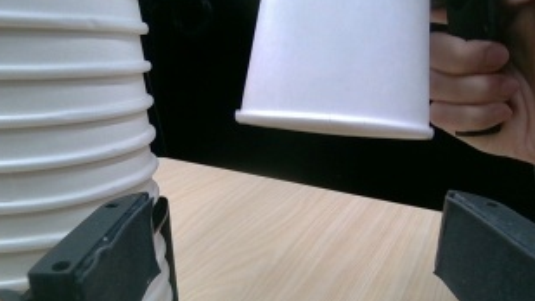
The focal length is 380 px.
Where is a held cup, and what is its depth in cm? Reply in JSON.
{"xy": [338, 59], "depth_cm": 13.4}
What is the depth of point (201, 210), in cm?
48.0
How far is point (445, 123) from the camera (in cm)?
22.0
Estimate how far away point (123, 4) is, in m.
0.130
